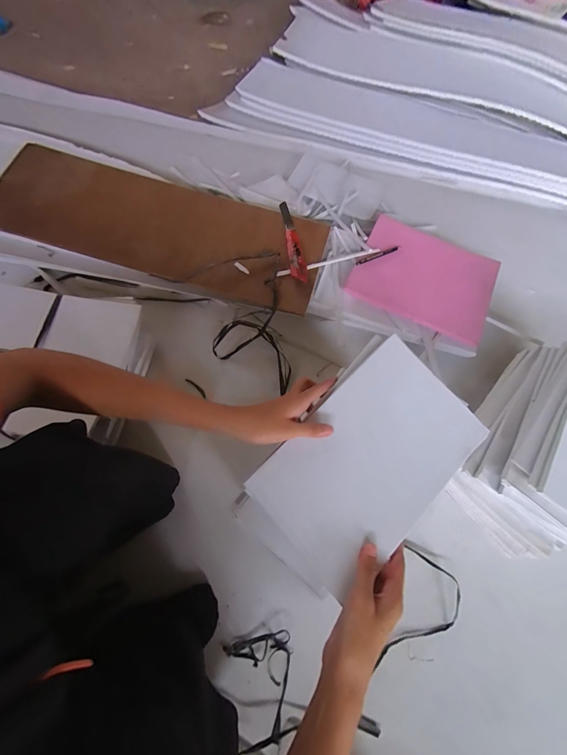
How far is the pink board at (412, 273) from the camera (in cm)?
63.0
